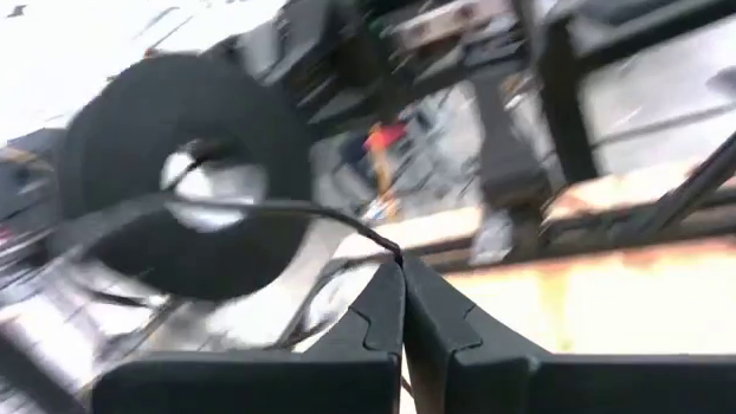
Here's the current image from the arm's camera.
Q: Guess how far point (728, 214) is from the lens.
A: 421 mm
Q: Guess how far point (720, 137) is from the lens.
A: 1749 mm
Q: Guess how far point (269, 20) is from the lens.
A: 186 mm
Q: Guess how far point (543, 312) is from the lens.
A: 443 mm
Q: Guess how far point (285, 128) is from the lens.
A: 134 mm
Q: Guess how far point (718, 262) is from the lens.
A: 397 mm
